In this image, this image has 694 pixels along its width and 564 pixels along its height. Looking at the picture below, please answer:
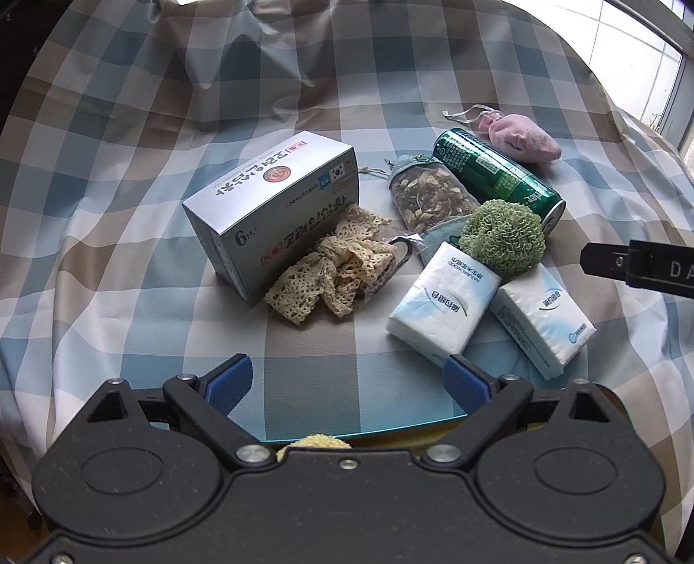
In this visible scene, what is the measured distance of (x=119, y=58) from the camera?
0.316 metres

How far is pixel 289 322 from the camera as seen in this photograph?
0.231 metres

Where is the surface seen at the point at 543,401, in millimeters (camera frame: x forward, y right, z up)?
(80, 58, -36)

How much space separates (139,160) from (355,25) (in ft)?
1.280

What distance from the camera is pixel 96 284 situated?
255mm

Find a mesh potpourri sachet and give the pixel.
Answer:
[427,197]

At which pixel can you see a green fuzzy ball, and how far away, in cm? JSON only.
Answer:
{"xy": [501, 236], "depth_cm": 20.7}

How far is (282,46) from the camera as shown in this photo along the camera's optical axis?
39.7cm

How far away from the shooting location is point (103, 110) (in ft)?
1.089

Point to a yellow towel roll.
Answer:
[315,443]

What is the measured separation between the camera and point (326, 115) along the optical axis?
429mm

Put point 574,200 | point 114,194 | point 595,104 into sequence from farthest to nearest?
point 595,104 → point 114,194 → point 574,200

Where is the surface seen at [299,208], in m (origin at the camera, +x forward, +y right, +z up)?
(0.220, -0.036, 0.051)

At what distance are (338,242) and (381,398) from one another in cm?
11.3

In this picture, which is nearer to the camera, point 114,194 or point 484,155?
point 484,155

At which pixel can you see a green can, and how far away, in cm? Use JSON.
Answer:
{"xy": [495, 173], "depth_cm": 26.7}

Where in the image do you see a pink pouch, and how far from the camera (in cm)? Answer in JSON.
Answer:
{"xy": [523, 138], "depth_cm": 31.0}

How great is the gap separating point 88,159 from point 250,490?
519 mm

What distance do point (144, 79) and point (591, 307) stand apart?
650 millimetres

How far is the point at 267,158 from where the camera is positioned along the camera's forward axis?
226 mm

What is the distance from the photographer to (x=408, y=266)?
0.848 ft

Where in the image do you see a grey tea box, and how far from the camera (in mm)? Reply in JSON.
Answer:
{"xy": [271, 212], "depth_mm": 203}

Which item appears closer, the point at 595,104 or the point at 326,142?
the point at 326,142
